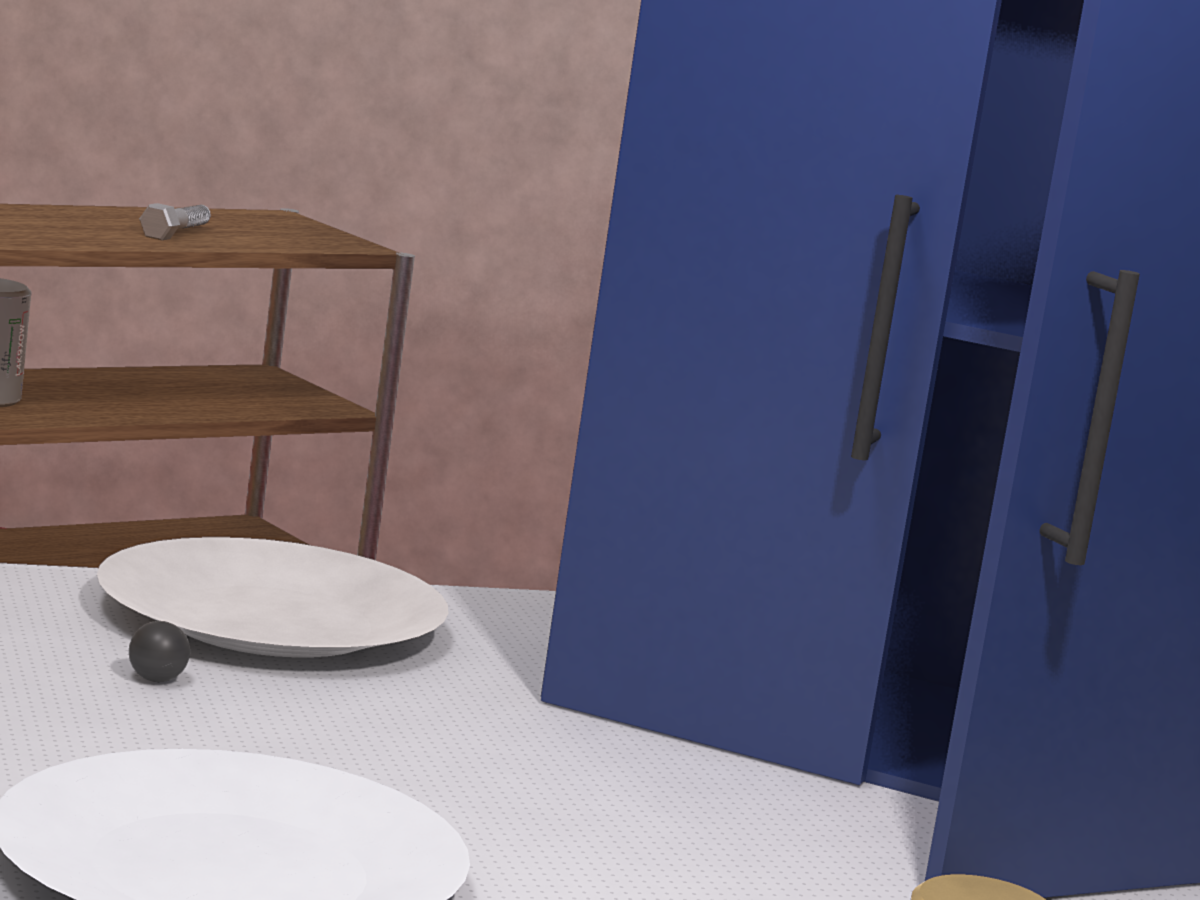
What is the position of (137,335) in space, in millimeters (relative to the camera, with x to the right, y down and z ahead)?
(-746, -185, 4431)

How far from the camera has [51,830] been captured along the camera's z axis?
58.98 inches

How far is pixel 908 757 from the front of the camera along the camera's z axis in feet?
5.999

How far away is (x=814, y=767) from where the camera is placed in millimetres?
1792

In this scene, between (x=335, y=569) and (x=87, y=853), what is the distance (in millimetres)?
568

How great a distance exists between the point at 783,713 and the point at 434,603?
0.303 m

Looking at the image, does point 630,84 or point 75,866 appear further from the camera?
point 630,84

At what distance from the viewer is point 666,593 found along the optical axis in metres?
1.809

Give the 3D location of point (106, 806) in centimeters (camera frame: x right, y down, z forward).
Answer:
(-27.8, 20.1, 154.9)

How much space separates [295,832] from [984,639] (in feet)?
1.334

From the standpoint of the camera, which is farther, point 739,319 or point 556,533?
point 556,533

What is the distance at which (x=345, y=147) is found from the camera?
4.324 meters

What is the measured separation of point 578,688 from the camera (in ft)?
6.049

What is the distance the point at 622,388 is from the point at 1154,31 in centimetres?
45.5

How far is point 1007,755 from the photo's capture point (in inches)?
62.63

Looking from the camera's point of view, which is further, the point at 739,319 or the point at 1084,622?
the point at 739,319

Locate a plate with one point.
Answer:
(272, 595)

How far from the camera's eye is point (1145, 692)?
1630 millimetres
